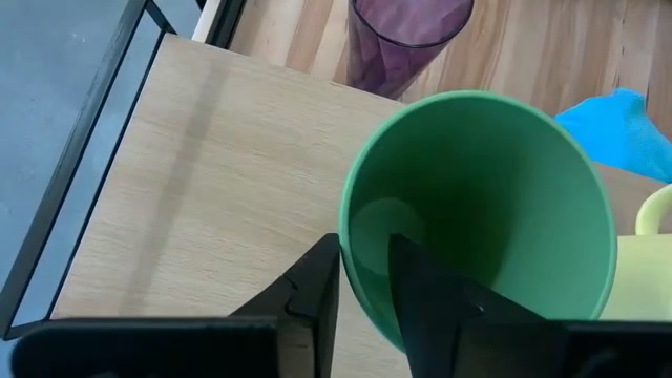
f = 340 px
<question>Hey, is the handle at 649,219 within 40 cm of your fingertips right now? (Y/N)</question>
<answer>Y.</answer>
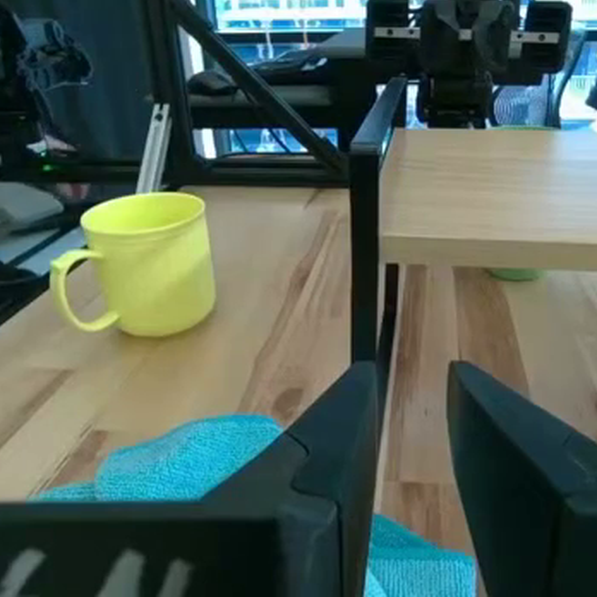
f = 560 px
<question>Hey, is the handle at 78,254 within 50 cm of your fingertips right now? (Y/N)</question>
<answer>Y.</answer>
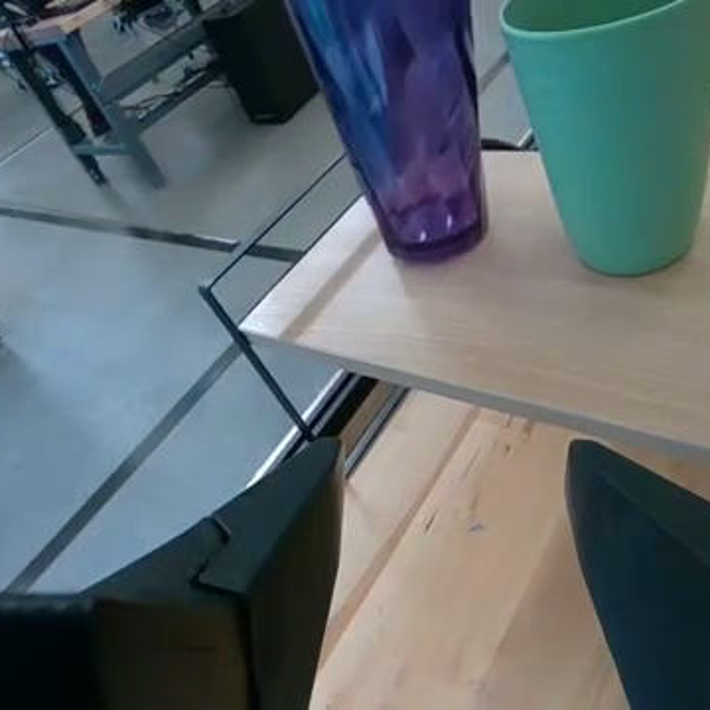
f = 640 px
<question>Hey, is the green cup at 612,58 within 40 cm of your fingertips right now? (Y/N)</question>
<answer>Y.</answer>
